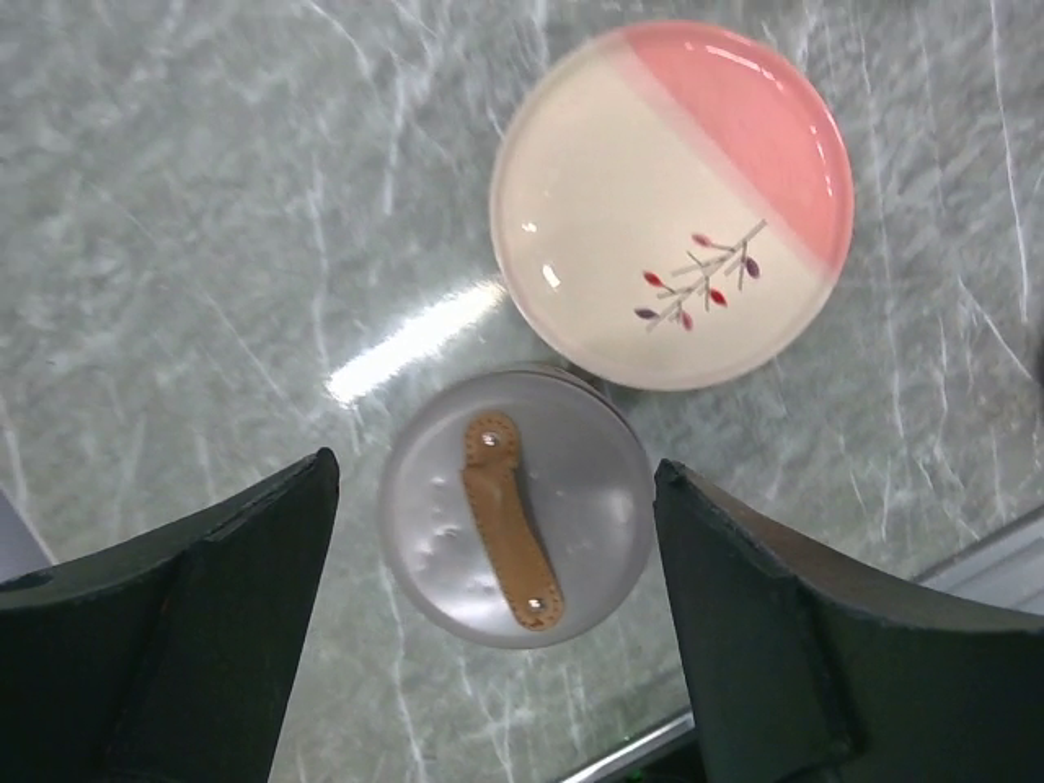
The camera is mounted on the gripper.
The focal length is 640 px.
<question>Work out whether the grey lid or the plate @ (672,203) is the more distant one. Answer in a sentence.</question>
<answer>When the grey lid and the plate @ (672,203) are compared by camera distance, the farther is the plate.</answer>
<question>Is the plate @ (672,203) more than 10 cm wide, edge to edge? Reply YES or NO.</question>
<answer>YES.</answer>
